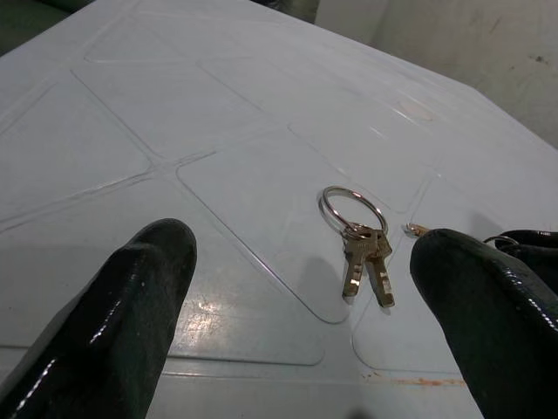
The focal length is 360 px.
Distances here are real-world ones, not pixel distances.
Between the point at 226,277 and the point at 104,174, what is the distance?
0.07 m

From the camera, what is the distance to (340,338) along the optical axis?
0.13 metres

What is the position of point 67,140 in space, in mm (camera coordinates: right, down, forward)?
(-100, -32, 161)

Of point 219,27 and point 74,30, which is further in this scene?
point 219,27

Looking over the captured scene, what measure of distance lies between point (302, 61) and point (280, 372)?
40.5 centimetres

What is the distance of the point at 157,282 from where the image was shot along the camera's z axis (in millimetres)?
74

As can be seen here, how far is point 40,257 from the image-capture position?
0.11 meters

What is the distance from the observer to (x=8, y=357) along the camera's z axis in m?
0.09

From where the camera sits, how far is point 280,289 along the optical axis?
5.51 inches

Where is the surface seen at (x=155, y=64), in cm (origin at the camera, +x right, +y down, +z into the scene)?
(-9.9, -11.1, 26.9)

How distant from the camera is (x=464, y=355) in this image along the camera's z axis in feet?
0.27

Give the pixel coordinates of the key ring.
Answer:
(353, 236)

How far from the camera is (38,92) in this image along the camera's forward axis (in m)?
0.18

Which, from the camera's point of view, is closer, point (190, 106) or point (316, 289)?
point (316, 289)

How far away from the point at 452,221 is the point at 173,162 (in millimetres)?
185

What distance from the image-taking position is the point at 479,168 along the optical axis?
36.8 cm

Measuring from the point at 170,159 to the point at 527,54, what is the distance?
40.54 inches

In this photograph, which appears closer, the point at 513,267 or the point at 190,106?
the point at 513,267
